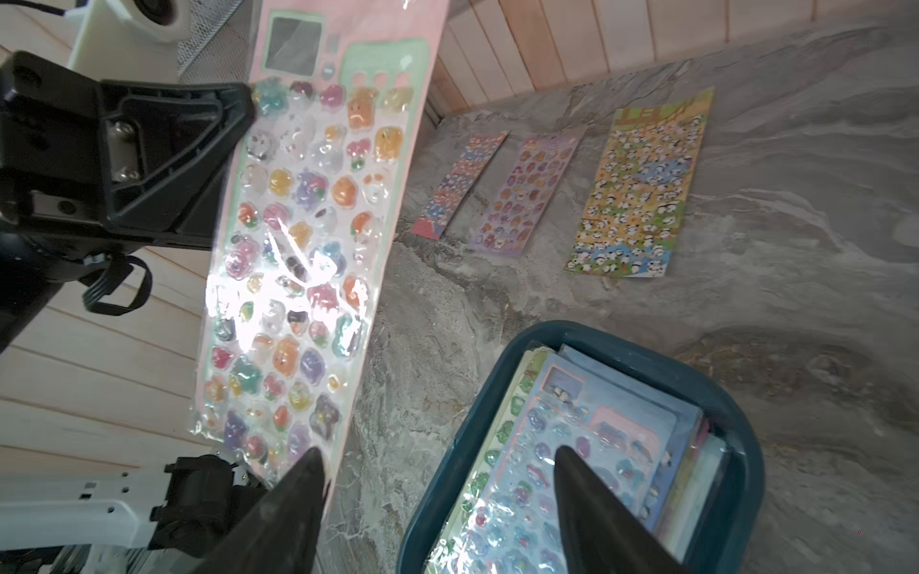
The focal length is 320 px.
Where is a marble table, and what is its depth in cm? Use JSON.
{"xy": [796, 224], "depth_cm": 24.7}
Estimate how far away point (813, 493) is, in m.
0.184
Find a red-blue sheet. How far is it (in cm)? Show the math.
Location: (459, 183)
Edges: (422, 235), (490, 134)
Span in pixels = sqrt((490 - 422)^2 + (235 - 134)^2) = 122 px
True span ≈ 21.8 cm
Distance from the camera = focal length * true span / span in pixels = 320 * 21.8 / 122 = 57.2 cm
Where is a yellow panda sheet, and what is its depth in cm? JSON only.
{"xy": [642, 193], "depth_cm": 34.3}
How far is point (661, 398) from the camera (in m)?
0.218
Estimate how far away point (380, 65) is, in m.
0.116
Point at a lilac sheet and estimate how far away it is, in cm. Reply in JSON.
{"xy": [530, 191], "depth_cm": 45.5}
